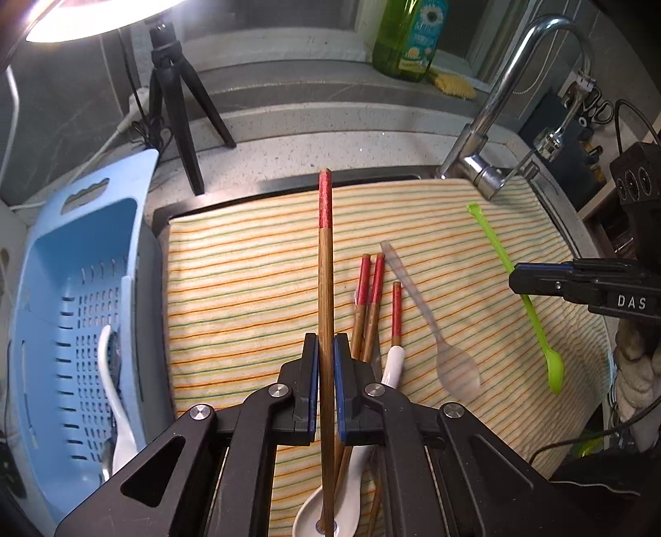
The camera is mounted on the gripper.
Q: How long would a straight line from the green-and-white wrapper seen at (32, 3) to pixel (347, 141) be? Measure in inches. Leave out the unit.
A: Not found
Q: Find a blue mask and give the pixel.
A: No blue mask in this image
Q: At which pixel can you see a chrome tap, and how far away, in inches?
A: (472, 141), 10.0 inches
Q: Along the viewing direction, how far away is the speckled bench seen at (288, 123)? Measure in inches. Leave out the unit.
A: 12.4
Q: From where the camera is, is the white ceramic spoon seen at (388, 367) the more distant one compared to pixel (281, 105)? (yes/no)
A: No
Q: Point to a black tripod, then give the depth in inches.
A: (173, 91), 6.6 inches
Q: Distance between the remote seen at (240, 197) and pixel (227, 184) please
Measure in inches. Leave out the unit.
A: No remote visible
